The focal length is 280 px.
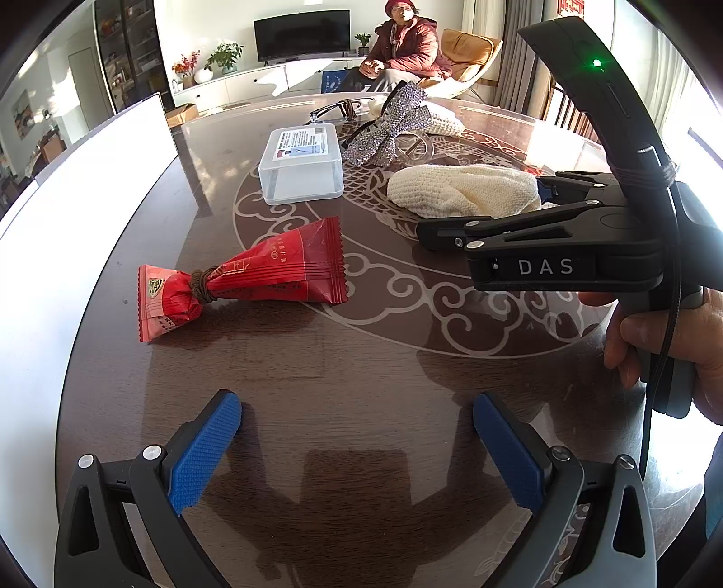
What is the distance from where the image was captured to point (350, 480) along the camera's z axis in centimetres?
10.5

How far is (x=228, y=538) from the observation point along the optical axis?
86 mm

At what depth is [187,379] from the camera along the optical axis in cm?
12.8

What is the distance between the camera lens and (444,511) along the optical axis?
9.6 cm

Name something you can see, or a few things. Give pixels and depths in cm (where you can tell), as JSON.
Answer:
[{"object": "dark patterned table", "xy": [362, 362], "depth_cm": 13.4}, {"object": "clear lidded plastic box", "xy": [301, 168]}, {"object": "red tied snack packet", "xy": [253, 281], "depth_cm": 12.7}]

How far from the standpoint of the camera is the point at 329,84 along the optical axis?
1.957 meters

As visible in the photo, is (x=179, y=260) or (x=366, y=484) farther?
(x=179, y=260)

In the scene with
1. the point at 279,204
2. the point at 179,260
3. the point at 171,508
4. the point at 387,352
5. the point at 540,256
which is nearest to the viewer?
the point at 171,508

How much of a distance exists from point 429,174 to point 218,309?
165 mm

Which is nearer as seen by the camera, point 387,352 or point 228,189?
point 387,352

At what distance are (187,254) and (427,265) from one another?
0.169m

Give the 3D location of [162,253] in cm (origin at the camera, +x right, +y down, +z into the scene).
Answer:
(-15.2, -5.1, 18.0)

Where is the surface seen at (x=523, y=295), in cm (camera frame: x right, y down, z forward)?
(10.7, -1.4, 15.6)

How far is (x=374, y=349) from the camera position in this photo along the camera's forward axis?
0.138m

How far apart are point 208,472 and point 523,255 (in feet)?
0.465

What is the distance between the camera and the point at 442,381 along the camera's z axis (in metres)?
0.129

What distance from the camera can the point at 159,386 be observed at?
0.124 metres

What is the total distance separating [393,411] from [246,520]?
0.085 meters
